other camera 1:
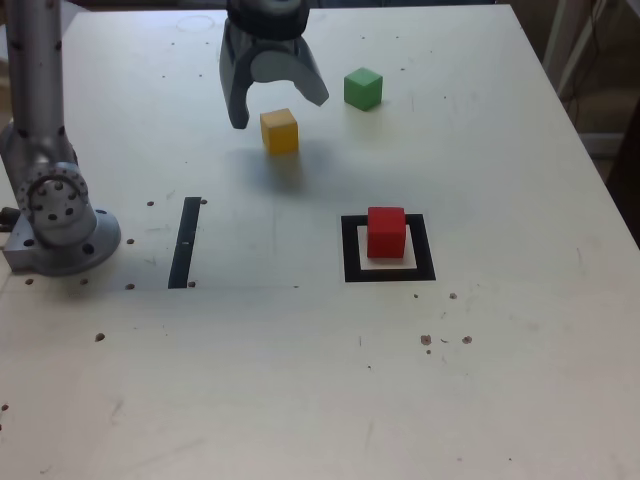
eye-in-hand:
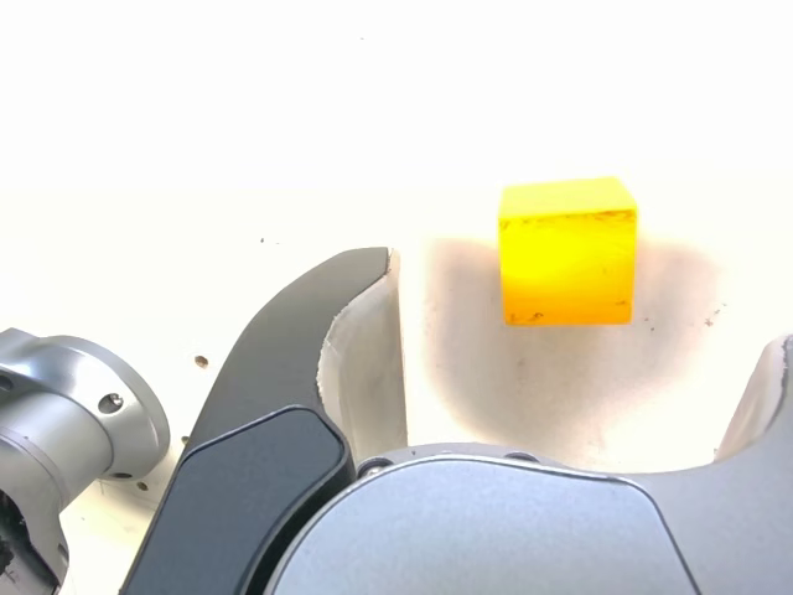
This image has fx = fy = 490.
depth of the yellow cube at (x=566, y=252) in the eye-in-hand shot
Estimated at 15.0 cm.
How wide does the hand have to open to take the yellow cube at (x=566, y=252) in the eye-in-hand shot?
It's about 4.0 cm across.
